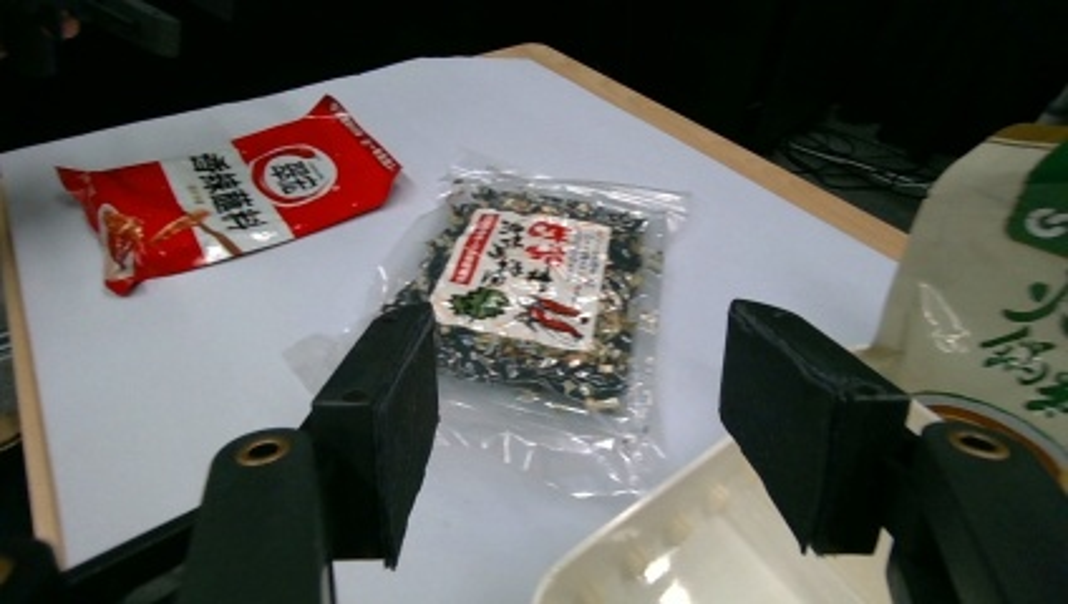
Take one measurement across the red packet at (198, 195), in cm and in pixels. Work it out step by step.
Physical size ≈ 20.7 cm
Opposite edges: (96, 230), (371, 138)
Size in the image = √((371 − 96)² + (230 − 138)²) = 290 px
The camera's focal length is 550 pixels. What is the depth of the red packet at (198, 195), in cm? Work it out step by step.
Distance = focal length × physical size ÷ size in the image = 550 × 20.7 ÷ 290 = 39.3 cm
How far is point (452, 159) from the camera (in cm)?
47.7
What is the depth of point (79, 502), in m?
0.255
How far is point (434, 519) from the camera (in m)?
0.254
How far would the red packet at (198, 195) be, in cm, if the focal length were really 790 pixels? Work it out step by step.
Distance = focal length × physical size ÷ size in the image = 790 × 20.7 ÷ 290 = 56.4 cm
